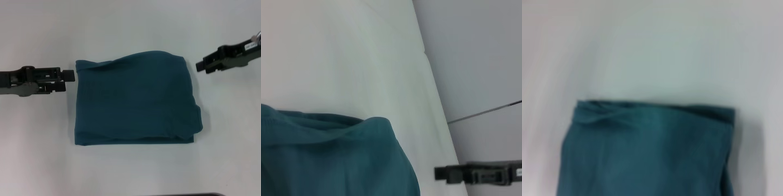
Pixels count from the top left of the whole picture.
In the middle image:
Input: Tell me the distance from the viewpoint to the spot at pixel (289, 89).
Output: 13.5 in
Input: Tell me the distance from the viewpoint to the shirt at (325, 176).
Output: 11.2 in
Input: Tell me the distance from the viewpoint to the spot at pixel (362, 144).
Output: 14.0 in
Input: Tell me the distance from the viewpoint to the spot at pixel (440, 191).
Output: 26.7 in
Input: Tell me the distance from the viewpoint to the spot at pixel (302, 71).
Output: 14.7 in
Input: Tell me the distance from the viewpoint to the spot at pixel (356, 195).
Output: 12.8 in
